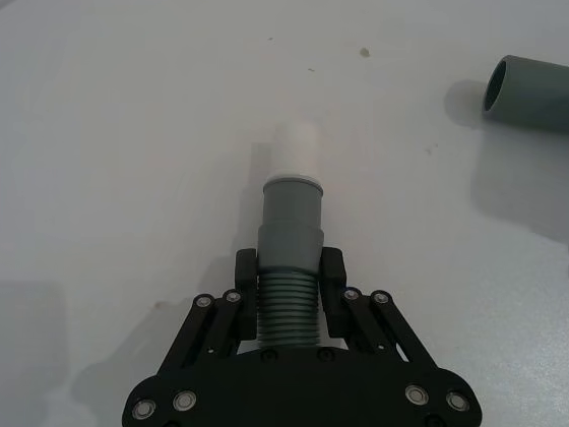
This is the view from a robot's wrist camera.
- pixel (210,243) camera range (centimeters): 19
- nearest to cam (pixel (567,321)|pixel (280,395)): pixel (280,395)
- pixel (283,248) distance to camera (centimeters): 16
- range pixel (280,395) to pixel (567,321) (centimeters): 14
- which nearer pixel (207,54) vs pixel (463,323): pixel (463,323)
